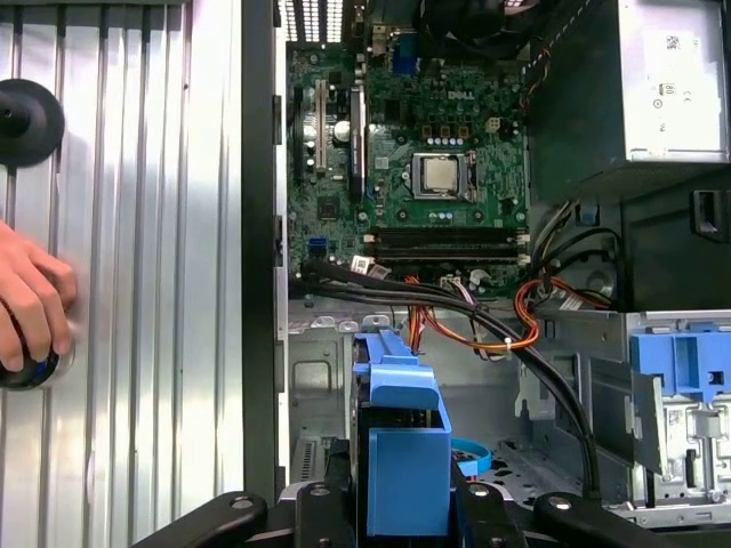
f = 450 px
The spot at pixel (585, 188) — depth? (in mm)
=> Close to 387 mm.
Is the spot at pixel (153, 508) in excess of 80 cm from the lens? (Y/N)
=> N.
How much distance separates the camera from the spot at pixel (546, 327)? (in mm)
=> The camera is 410 mm from the spot at pixel (546, 327).
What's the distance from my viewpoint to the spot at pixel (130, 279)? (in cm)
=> Approximately 43.1 cm.
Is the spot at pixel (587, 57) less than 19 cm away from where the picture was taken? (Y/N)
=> N.
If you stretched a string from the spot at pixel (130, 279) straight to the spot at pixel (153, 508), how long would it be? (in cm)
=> That's roughly 21.9 cm.
